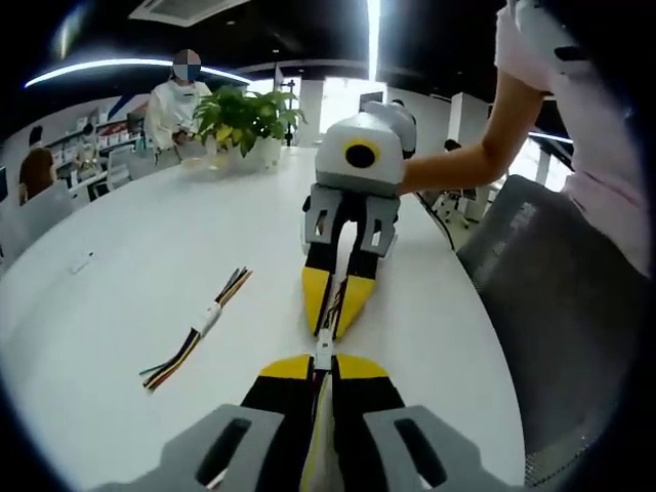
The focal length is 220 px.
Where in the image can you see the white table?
[123, 246]

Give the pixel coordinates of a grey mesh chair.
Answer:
(560,308)

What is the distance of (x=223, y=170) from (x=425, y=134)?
5029 mm

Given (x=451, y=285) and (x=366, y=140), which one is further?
(x=451, y=285)

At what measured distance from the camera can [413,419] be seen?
0.05m

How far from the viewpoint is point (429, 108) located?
12.476 feet

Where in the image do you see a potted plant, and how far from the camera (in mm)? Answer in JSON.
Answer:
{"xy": [240, 117], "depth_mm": 519}

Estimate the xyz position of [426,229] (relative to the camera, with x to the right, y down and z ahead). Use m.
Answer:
(0.187, -0.048, 0.374)

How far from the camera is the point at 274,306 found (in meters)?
0.19

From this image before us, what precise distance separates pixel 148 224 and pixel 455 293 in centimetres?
50.7

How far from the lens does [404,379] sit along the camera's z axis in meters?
0.13

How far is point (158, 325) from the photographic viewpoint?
0.14 metres

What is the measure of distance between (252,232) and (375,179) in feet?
0.67

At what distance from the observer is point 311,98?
4.13 m

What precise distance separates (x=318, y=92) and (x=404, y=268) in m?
5.37

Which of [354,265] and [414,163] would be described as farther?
[414,163]

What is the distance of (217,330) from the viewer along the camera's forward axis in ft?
0.51

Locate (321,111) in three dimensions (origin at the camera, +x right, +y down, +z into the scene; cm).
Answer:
(-13.7, -332.1, 423.6)

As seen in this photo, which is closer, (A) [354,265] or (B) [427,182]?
(A) [354,265]

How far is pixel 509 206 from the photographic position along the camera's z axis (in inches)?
8.81
